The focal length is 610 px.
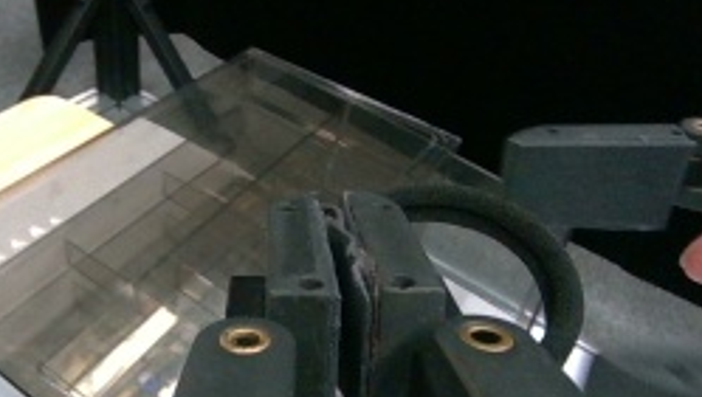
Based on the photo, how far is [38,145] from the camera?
431 mm

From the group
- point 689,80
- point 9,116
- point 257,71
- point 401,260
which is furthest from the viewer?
point 689,80

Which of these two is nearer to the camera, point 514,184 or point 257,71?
point 514,184

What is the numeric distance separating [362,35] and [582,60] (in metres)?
0.41

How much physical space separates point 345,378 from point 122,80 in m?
1.50

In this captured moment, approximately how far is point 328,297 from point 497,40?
103.8cm

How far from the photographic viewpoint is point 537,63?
3.376 feet

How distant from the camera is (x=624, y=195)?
16.3cm

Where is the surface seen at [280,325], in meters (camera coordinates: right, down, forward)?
(-0.009, 0.015, 0.073)

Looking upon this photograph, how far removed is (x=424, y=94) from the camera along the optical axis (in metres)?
1.18

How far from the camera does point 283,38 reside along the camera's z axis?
133.6 cm

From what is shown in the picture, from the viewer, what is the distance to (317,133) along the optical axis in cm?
35.4

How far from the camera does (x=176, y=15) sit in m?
1.49

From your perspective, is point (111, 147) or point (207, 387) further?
point (111, 147)

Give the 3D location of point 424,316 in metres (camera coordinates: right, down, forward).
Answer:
(0.009, 0.015, 0.079)

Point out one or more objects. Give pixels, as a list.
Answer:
- black hair tie (522, 249)
- clear plastic compartment box (94, 294)

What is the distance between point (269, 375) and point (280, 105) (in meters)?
0.30

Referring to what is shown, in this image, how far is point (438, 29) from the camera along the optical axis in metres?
1.10
